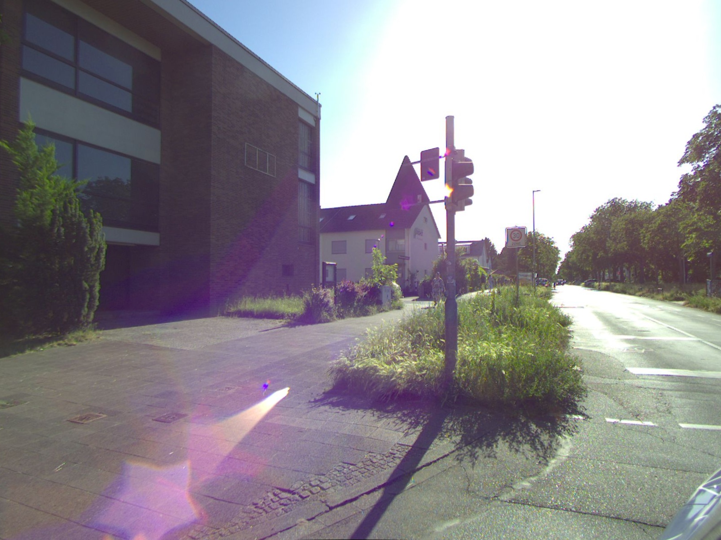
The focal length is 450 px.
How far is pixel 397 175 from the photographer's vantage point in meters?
6.50

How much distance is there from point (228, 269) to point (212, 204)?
2.36 metres

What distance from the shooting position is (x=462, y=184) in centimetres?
540

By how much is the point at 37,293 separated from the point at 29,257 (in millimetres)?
751

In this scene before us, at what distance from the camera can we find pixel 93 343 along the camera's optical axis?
9.63 m

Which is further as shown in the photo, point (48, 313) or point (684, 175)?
point (684, 175)

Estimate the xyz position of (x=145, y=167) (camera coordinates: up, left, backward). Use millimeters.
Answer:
(3442, 7531, -15470)

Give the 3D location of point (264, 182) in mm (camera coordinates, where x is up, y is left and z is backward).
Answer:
(3543, 4033, -18618)

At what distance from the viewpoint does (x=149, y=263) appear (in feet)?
52.9

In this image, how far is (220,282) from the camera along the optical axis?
16066mm

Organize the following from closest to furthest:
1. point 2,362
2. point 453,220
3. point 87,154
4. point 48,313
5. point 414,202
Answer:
point 453,220 → point 414,202 → point 2,362 → point 48,313 → point 87,154

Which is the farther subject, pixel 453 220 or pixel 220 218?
pixel 220 218

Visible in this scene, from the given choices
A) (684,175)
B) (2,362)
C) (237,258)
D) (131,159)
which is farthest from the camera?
(684,175)

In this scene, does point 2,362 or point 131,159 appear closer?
point 2,362

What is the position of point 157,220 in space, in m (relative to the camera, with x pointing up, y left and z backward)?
(1.74, 7.35, -16.04)

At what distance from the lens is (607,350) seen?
9.43m

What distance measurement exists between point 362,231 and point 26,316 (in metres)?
35.9

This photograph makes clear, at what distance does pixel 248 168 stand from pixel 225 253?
3.56 metres

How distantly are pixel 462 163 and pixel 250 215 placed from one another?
13625 millimetres

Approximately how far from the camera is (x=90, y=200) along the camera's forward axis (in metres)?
13.6

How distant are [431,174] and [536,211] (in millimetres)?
32262

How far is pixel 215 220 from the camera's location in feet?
51.9

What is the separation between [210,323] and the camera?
13.3 meters
